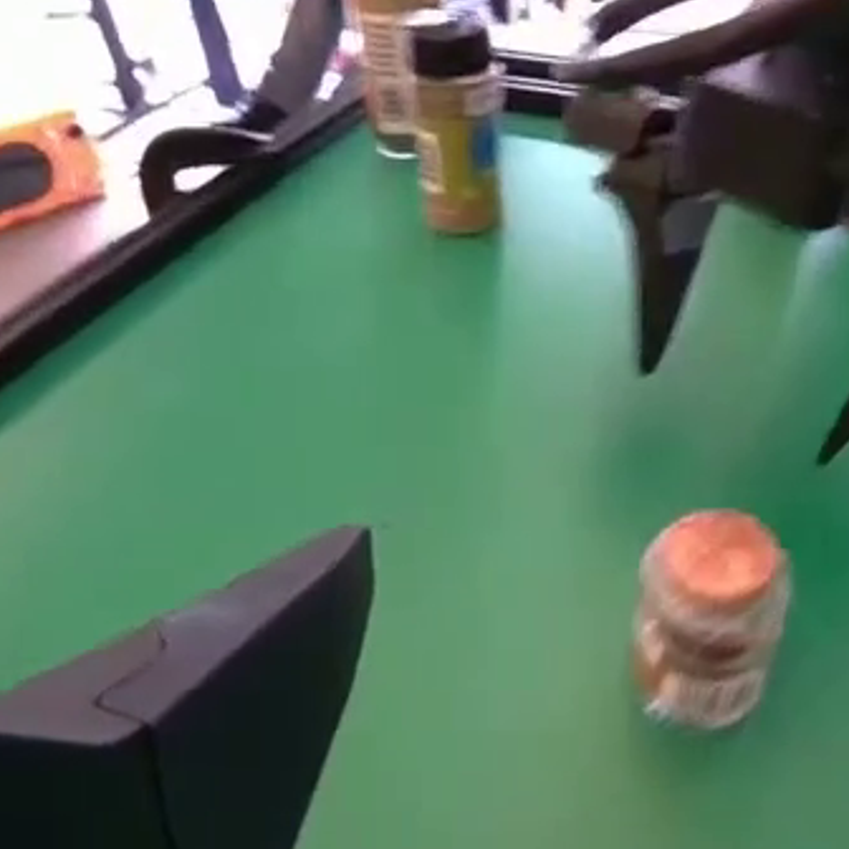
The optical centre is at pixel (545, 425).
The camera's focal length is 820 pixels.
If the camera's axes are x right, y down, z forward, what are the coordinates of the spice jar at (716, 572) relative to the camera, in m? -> (0.042, 0.036, 0.202)
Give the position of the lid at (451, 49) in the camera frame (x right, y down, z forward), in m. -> (-0.045, -0.179, 0.387)
